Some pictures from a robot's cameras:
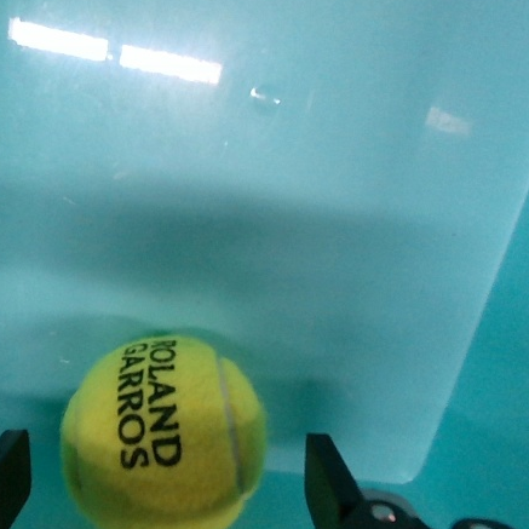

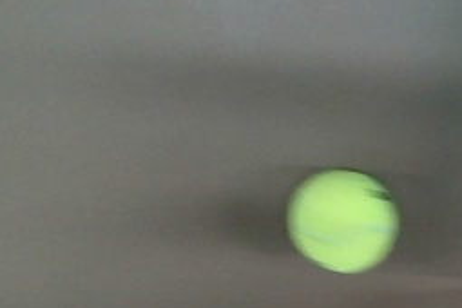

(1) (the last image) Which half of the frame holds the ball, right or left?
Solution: right
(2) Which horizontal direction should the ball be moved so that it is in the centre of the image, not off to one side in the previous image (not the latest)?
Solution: right
